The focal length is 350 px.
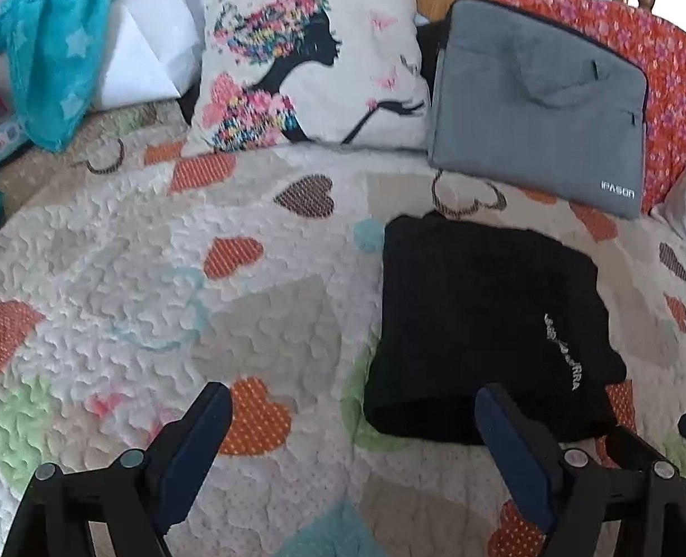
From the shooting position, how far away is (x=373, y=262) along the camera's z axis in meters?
0.33

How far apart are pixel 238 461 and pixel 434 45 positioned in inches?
21.64

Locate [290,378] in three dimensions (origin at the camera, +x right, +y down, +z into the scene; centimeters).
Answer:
(-3.7, 7.0, 23.5)

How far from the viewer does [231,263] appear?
1.050ft

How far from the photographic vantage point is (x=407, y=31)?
15.86 inches

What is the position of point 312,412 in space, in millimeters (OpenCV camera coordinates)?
(-21, 88, 215)

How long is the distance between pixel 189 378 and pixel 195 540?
0.384ft

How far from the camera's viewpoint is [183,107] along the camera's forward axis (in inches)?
22.49

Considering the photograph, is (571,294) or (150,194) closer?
(571,294)

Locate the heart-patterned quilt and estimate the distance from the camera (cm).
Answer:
(244,317), 27.4 cm

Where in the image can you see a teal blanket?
(71, 27)

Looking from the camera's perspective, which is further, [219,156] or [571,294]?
[219,156]

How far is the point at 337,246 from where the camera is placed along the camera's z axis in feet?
1.13

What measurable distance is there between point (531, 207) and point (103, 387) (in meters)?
0.51

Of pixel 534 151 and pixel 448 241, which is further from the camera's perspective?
pixel 534 151

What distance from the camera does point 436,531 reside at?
0.15 meters

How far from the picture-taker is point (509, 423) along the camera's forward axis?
8.5cm

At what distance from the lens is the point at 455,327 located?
20.2 centimetres

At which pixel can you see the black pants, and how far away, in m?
[485, 329], 0.202 m

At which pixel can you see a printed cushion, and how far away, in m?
[311,71], 0.409 m

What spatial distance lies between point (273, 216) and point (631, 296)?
17.04 inches
